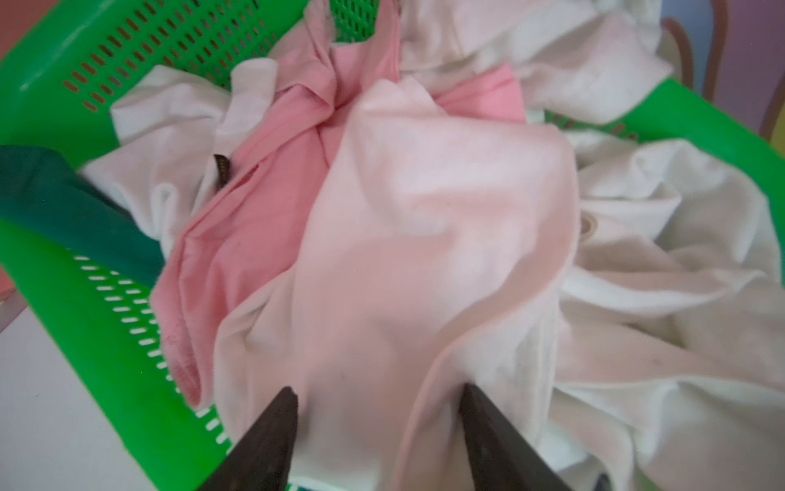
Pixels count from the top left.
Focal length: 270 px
- Sideways distance, fingertips to the bright green basket seen at (63, 297)? No need to be exact.
- left by 144 mm
- How far to go forward till I'm level with the bright green basket seen at (63, 297)? No need to be exact.
- 43 mm
